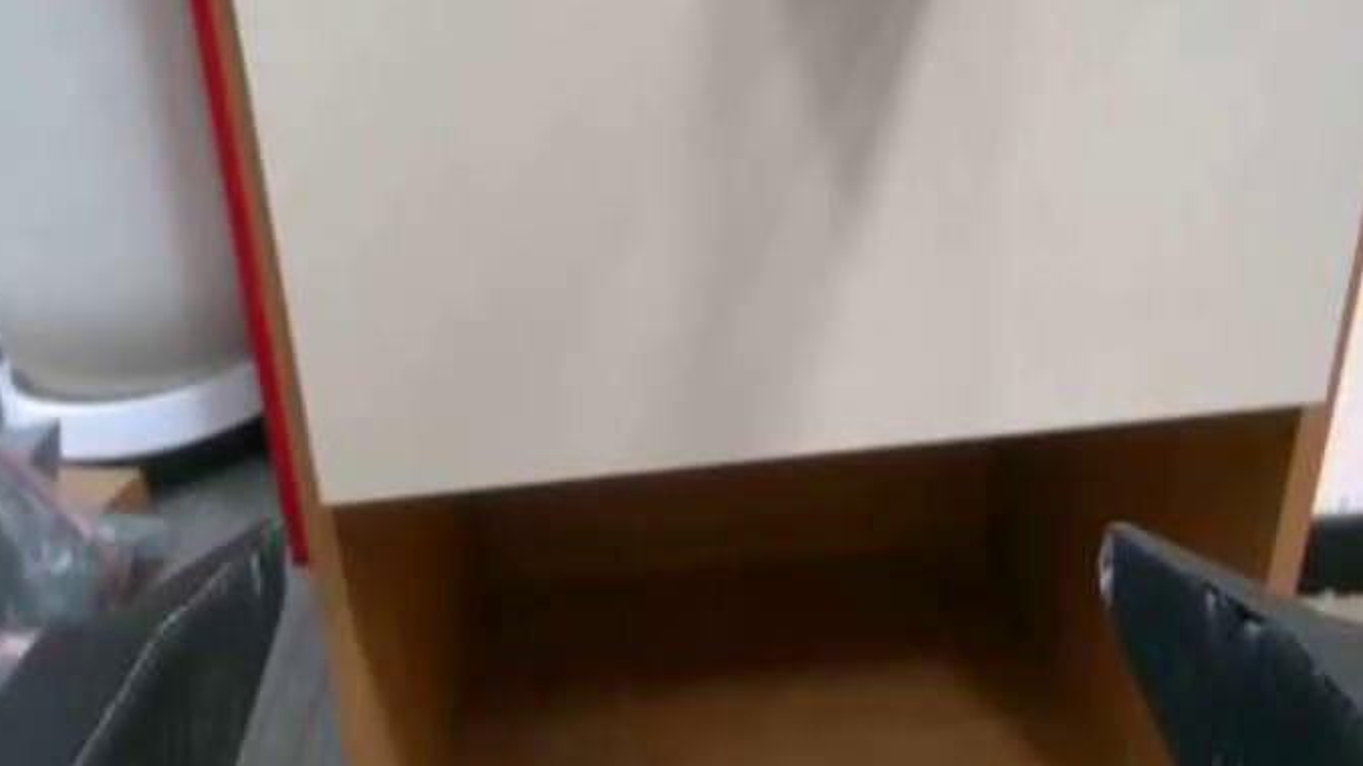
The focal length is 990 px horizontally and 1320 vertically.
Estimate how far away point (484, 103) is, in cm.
30.6
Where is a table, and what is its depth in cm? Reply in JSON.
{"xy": [819, 170], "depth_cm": 31.4}
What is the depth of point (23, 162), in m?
0.888
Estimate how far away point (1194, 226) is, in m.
0.321
